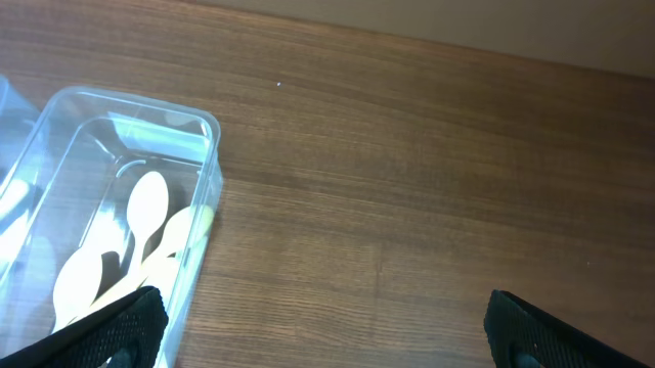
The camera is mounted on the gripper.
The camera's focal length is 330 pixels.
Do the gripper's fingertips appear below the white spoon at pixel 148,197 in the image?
yes
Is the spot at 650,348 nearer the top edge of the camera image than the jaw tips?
no
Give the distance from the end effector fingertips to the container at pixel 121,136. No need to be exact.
approx. 30 cm
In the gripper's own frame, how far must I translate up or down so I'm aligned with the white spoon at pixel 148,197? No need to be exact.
down by 7 cm
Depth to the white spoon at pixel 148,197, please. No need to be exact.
approx. 31 cm
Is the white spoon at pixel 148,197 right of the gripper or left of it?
left
